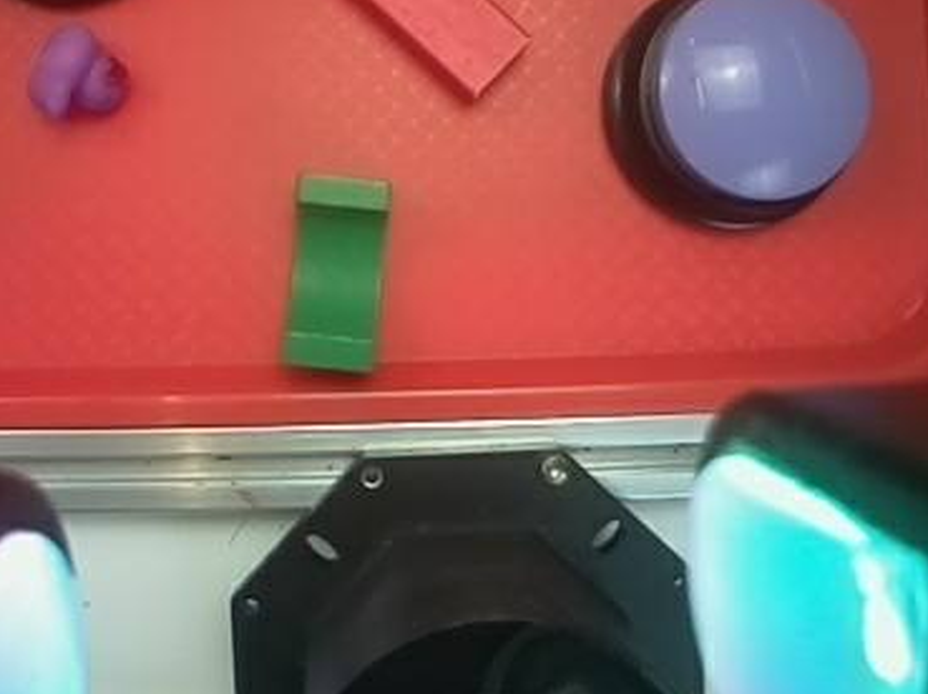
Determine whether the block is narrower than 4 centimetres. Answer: Yep
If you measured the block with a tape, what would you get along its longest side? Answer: Best guess, 6.1 centimetres.
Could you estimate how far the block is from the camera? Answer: Its depth is about 27.4 centimetres.
